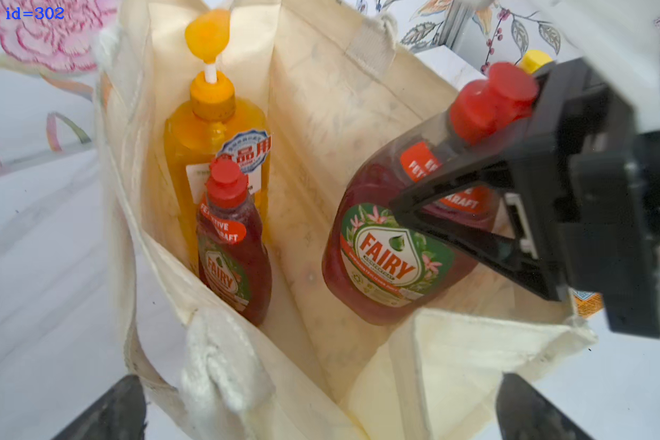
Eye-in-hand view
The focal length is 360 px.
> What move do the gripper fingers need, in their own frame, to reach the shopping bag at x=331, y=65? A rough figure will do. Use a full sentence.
Reaching the shopping bag at x=331, y=65 means the fingers travel 0 in to the right, 2 in up and 9 in forward.
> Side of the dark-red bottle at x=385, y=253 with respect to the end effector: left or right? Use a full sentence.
Relative to the gripper, the dark-red bottle at x=385, y=253 is on the right.
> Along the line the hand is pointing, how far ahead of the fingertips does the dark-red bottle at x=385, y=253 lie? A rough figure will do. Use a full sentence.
Along where the gripper points, the separation between its tips and the dark-red bottle at x=385, y=253 is 5 in.
